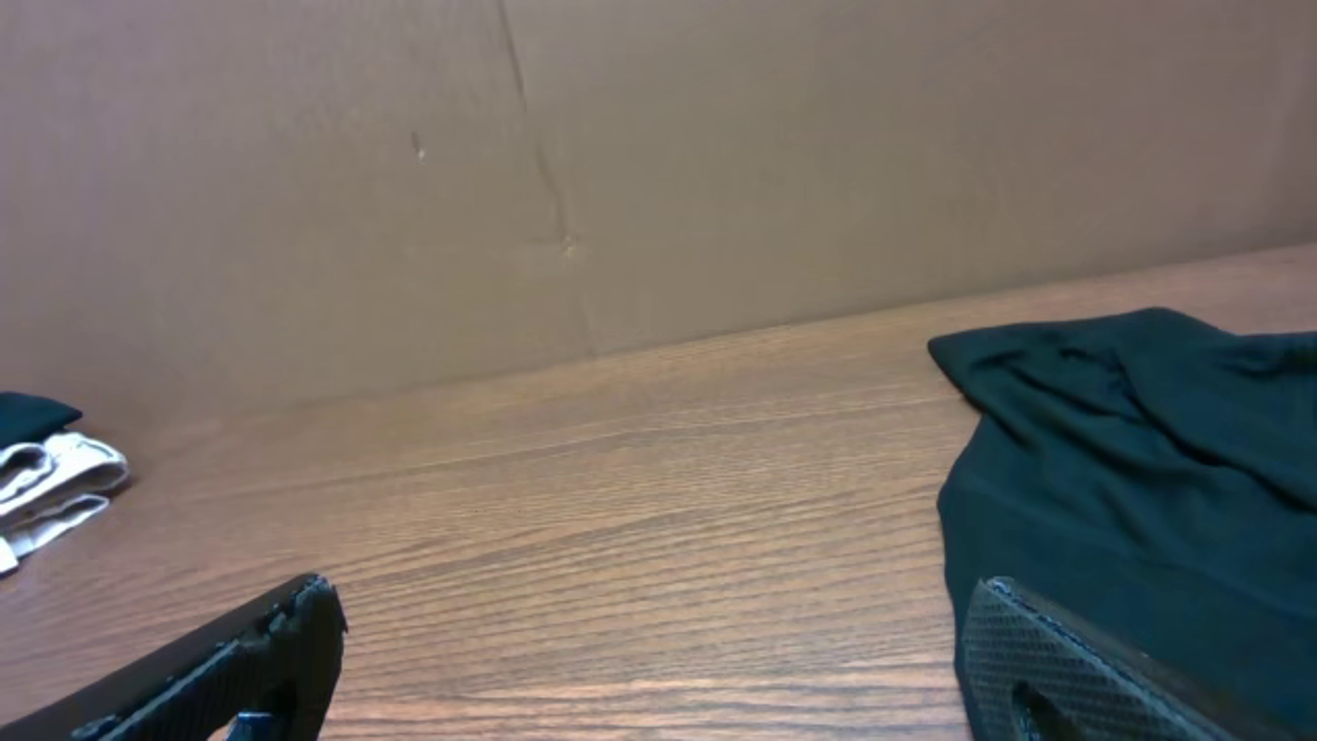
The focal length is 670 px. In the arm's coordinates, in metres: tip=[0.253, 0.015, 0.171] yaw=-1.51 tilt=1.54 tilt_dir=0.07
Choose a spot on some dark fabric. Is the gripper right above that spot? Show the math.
Dark fabric: at (1126, 497)
Where the gripper would land: below the image
Error right in the image ≈ 0.207 m
Error up in the image ≈ 0.203 m
Image right, in the arm's axes = (cos(yaw), sin(yaw)) = (cos(-1.51), sin(-1.51)) = (0.061, -0.998)
Image up, in the arm's axes = (-sin(yaw), cos(yaw)) = (0.998, 0.061)
Move = error right × image right + error up × image up = 0.207 × (0.061, -0.998) + 0.203 × (0.998, 0.061) = (0.215, -0.194) m
Target = tip + move = (0.253, 0.015) + (0.215, -0.194) = (0.468, -0.179) m
Length of the move = √(0.215² + (-0.194)²) = 0.290 m
Lined up (within 0.02 m)? 0.290 ≥ 0.02, so no
